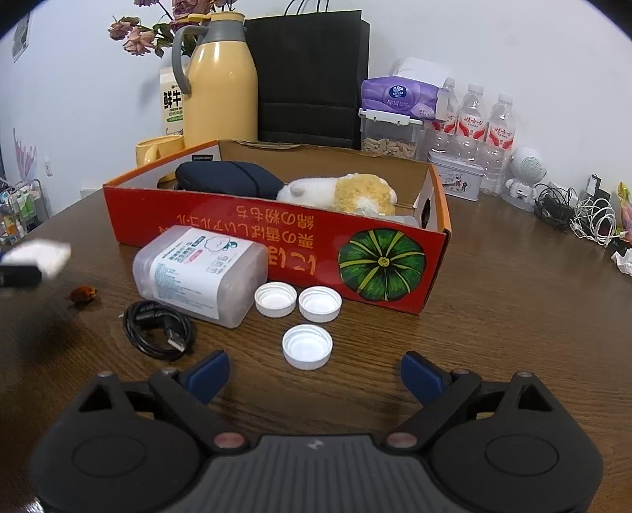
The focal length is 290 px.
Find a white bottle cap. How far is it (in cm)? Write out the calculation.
Location: (308, 344)
Opposite edges: (282, 347), (332, 347)
Apparent size = 332 − 282 = 50 px
True size ≈ 3.0 cm
Depth = focal length × true size ÷ apparent size = 290 × 3.0 ÷ 50 = 17.4 cm
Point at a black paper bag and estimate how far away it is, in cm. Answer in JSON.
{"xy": [310, 59], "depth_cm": 43.0}
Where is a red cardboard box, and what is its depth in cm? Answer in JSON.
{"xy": [378, 262], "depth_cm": 19.5}
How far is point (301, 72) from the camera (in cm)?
45.1
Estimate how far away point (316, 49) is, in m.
0.41
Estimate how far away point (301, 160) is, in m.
0.40
